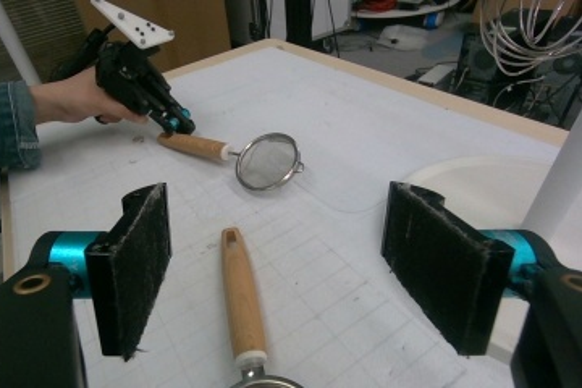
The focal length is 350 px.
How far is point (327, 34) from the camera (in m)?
2.45
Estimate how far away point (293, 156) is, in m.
0.37
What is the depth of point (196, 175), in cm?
39.8
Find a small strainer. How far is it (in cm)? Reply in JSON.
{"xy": [267, 162], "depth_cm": 38.4}
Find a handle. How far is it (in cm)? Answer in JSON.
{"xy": [244, 316], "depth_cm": 23.1}
